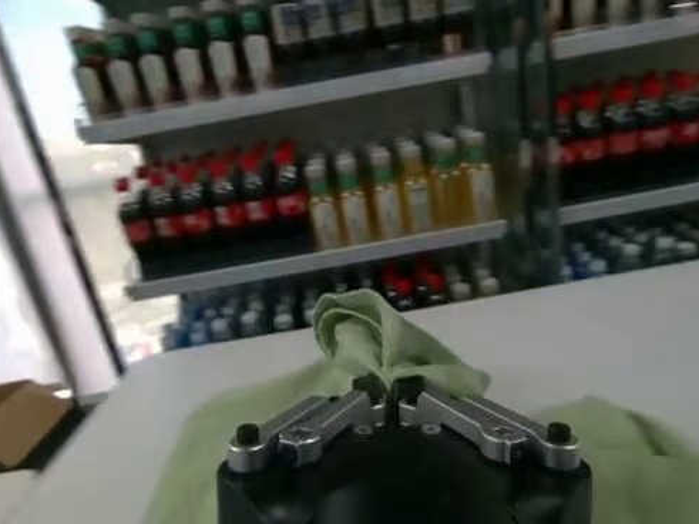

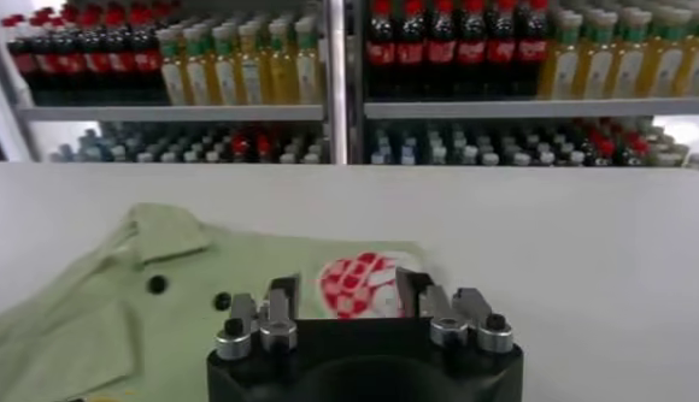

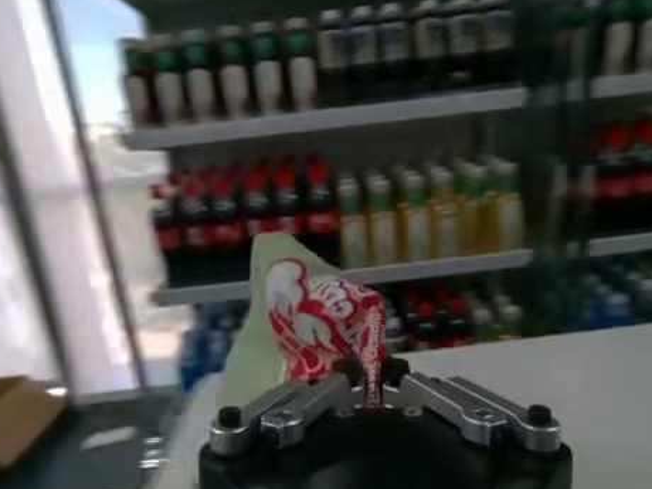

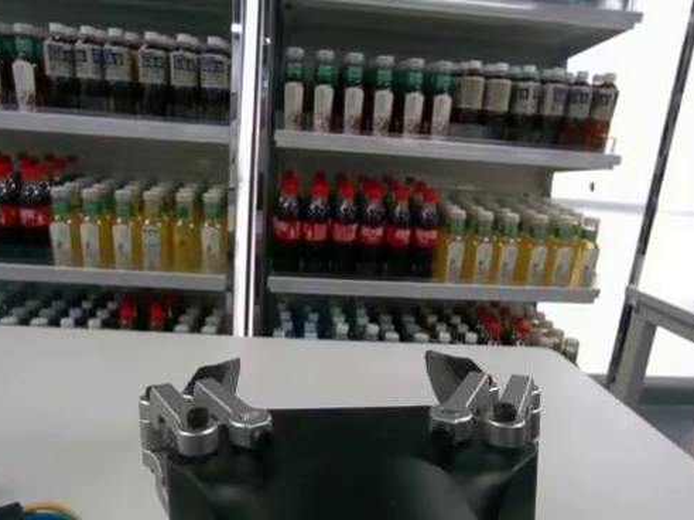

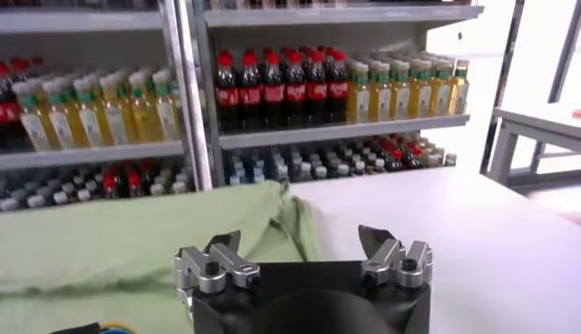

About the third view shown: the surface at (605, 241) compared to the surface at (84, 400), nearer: the surface at (605, 241)
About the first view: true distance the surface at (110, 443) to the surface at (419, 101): 47 inches
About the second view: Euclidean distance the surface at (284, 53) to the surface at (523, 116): 24 inches
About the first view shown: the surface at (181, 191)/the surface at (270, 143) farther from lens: the surface at (270, 143)
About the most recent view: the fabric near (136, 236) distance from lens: 14 inches
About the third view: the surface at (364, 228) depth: 43 inches
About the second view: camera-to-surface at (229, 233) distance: 16 inches
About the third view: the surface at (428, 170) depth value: 45 inches
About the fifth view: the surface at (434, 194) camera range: 17 inches
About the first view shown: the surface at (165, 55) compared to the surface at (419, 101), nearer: the surface at (165, 55)
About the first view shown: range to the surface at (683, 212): 52 inches
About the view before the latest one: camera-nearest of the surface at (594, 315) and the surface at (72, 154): the surface at (72, 154)
